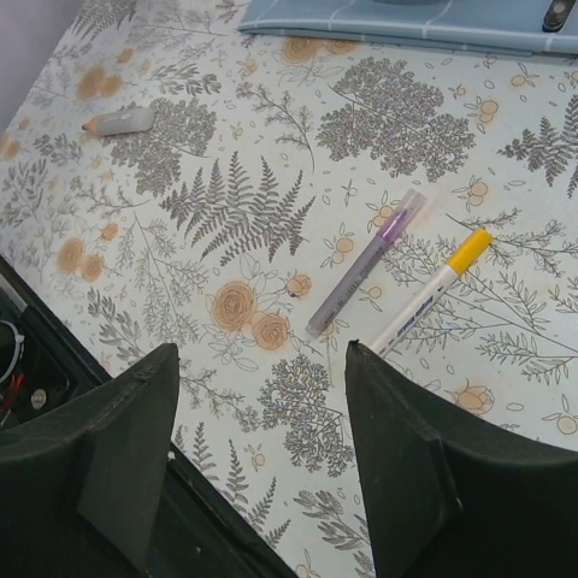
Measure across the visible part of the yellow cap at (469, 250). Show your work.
Physical size ≈ 3.0 cm
Edge pixels: (452, 269), (487, 232)
Size in pixels = √((487 - 452)² + (269 - 232)²) = 51 px
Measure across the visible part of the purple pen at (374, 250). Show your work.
Physical size ≈ 11.8 cm
Edge pixels: (311, 333), (419, 193)
Size in pixels = √((419 - 311)² + (333 - 193)²) = 177 px
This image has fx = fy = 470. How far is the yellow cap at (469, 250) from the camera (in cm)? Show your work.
Distance from the camera = focal length × physical size / size in pixels = 470 × 3.0 / 51 = 27.6 cm
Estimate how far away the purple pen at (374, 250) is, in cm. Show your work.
Distance from the camera = focal length × physical size / size in pixels = 470 × 11.8 / 177 = 31.3 cm
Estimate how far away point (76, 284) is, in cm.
46.8
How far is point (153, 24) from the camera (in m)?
0.524
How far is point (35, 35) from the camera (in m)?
0.628
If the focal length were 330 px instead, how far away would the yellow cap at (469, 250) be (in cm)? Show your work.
Distance from the camera = focal length × physical size / size in pixels = 330 × 3.0 / 51 = 19.4 cm
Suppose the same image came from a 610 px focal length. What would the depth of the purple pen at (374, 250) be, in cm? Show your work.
Distance from the camera = focal length × physical size / size in pixels = 610 × 11.8 / 177 = 40.7 cm
